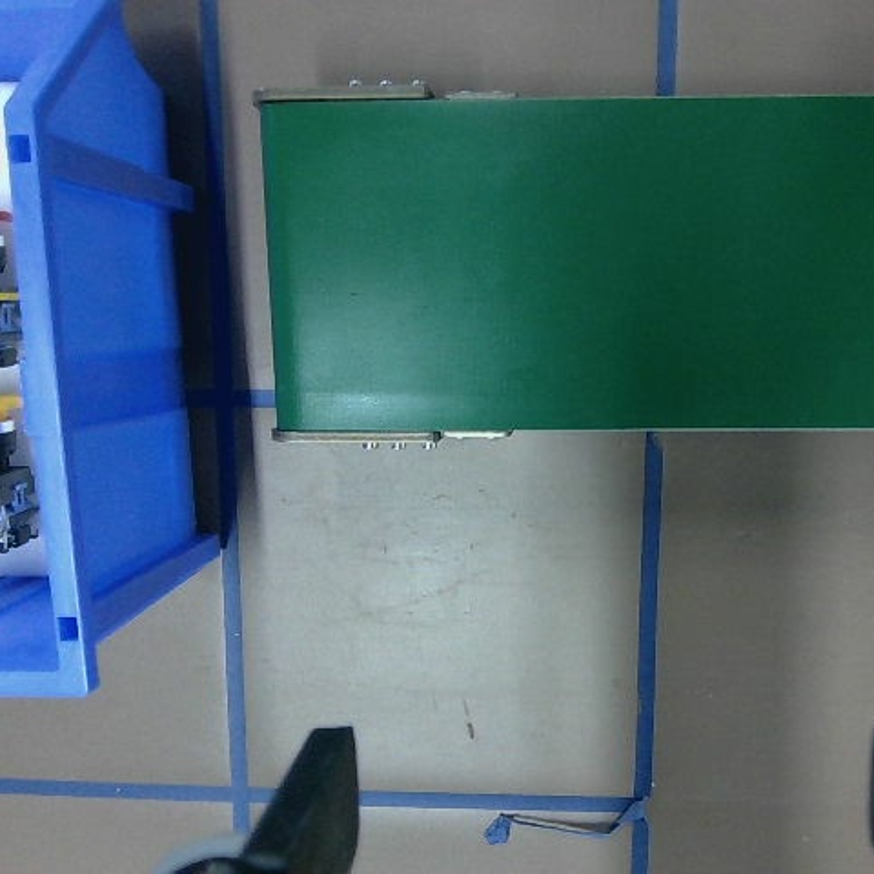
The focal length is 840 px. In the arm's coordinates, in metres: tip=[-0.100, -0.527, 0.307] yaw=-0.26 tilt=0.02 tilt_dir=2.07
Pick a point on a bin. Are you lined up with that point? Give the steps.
Bin: pixel (108, 365)
Where the gripper would land: (592, 489)
Offset right in the picture ≈ -0.220 m
Offset up in the picture ≈ 0.076 m
Picture right, in the arm's axes = (cos(yaw), sin(yaw)) = (cos(-0.26), sin(-0.26)) = (0.966, -0.257)
Picture up, in the arm's axes = (-sin(yaw), cos(yaw)) = (0.257, 0.966)
Move = offset right * picture right + offset up * picture up = -0.220 * (0.966, -0.257) + 0.076 * (0.257, 0.966) = (-0.193, 0.130) m
Target = tip + move = (-0.100, -0.527) + (-0.193, 0.130) = (-0.293, -0.397) m
Distance to move = sqrt((-0.193)^2 + 0.130^2) = 0.233 m
Lined up (within 0.02 m)? 0.233 >= 0.02, so no
